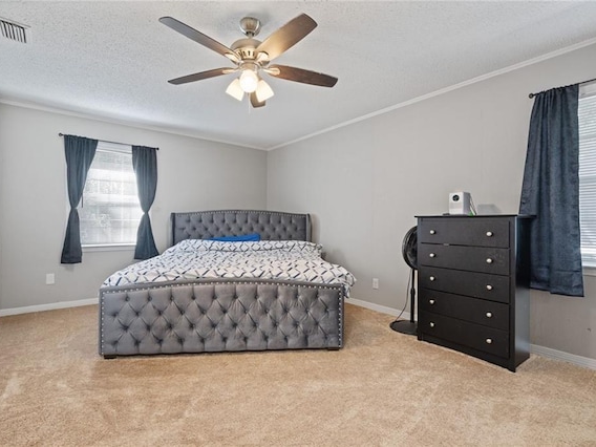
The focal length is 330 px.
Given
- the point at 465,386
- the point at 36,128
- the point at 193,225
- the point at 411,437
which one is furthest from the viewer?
the point at 193,225

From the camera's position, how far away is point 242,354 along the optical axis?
285 cm

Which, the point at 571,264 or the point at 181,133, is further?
the point at 181,133

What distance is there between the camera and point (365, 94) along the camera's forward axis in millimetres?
3738

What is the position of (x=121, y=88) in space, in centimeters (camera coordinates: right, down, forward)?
(-190, -145, 348)

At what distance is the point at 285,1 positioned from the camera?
2.12 metres

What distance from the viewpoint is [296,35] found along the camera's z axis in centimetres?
201

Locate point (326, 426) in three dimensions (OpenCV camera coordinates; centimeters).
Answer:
(16, 114, 186)

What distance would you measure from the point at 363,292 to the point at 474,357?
71.3 inches

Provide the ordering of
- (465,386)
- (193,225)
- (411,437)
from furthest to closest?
(193,225) → (465,386) → (411,437)

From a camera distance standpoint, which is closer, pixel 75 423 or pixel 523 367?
pixel 75 423

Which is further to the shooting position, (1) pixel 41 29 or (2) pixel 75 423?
(1) pixel 41 29

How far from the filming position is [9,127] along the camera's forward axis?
12.7ft

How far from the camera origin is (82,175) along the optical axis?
14.1 ft

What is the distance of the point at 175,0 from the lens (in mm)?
2100

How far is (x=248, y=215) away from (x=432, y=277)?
3.19 metres

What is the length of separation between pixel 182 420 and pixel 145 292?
1.21 meters

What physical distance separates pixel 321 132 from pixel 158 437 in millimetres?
4431

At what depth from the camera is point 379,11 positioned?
223 centimetres

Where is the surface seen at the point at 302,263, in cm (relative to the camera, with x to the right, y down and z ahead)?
(4, 40, 326)

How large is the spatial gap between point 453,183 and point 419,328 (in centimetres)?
156

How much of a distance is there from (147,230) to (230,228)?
1247 mm

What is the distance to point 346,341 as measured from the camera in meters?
3.19
